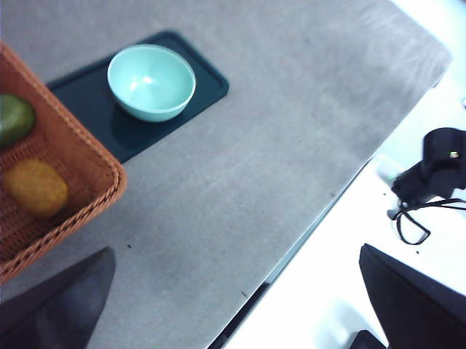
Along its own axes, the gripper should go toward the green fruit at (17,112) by 264mm to the left and 3mm up.
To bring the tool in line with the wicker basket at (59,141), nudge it left.
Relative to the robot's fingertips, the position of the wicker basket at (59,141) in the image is higher.
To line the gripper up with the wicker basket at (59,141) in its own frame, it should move 227mm to the left and 36mm down.
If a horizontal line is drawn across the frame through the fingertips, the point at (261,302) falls below it.
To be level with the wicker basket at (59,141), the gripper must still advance 303mm.
